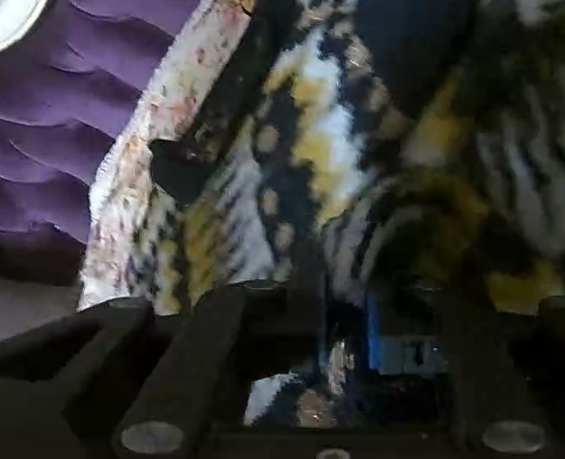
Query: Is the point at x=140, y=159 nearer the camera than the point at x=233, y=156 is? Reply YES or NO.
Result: NO.
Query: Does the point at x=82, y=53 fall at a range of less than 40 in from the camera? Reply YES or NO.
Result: YES.
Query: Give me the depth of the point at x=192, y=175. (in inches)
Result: Looks like 14.9 in.
